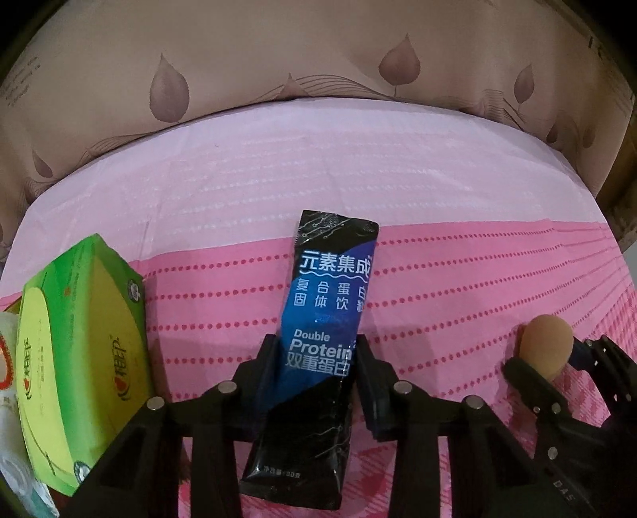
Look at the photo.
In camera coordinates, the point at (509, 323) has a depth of 5 inches.
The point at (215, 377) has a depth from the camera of 5 inches.
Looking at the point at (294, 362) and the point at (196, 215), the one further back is the point at (196, 215).
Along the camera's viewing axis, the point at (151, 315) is 5 inches out.
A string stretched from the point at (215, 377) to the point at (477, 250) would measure 8 inches.
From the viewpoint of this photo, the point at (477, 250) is 6 inches away.
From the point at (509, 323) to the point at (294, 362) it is 6 inches.
